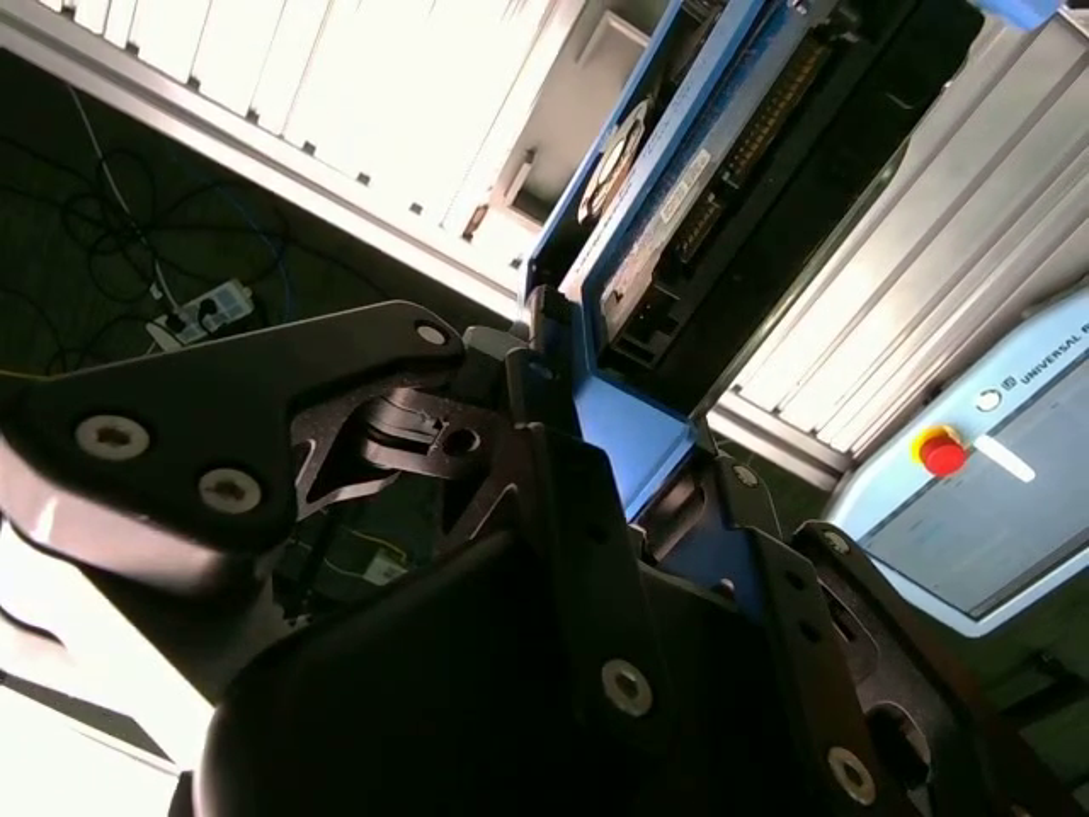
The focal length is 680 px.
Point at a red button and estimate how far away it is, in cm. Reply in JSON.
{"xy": [943, 455], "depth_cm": 49.4}
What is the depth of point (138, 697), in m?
0.067
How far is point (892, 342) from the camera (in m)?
0.509
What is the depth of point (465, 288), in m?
0.494
